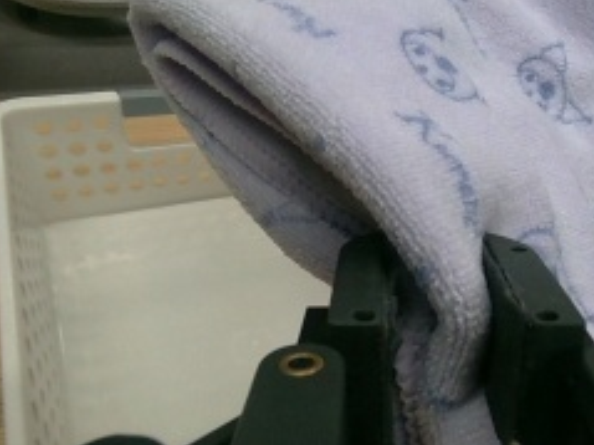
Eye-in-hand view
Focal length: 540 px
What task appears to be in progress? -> Picking up or moving fabric
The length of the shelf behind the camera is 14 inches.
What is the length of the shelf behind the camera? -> 14 inches
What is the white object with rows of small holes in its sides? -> A plastic basket
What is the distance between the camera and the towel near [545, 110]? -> 153 millimetres
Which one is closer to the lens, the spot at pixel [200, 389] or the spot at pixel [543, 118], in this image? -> the spot at pixel [543, 118]
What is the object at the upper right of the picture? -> It is a pale towel printed with blue animal faces and lettering.
